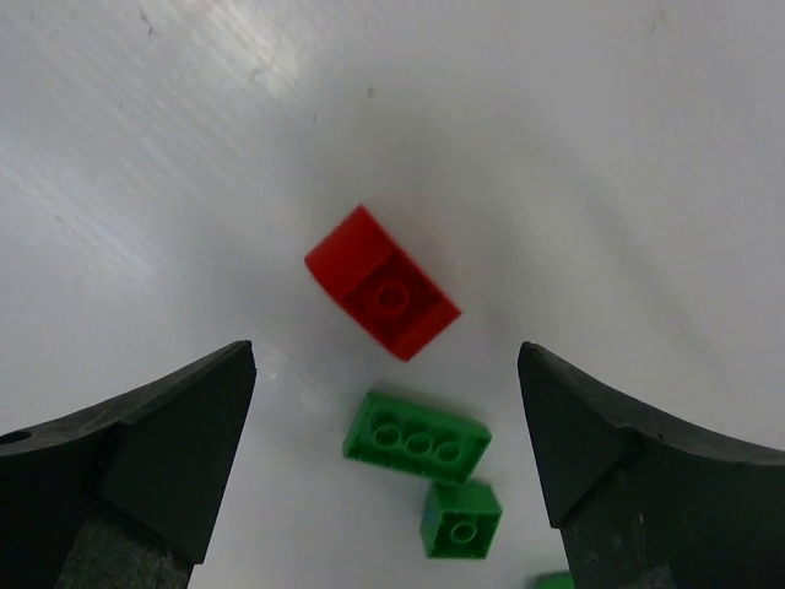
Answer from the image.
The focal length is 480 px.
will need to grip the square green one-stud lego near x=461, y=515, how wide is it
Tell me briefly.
0.038 m
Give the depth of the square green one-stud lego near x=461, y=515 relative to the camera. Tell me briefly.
Roughly 0.233 m.
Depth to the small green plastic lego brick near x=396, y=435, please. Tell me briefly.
The camera is 0.221 m from the small green plastic lego brick near x=396, y=435.
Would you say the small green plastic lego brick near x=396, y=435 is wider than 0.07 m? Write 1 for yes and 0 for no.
0
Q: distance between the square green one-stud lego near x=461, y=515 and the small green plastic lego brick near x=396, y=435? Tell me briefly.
Roughly 0.055 m in a straight line.
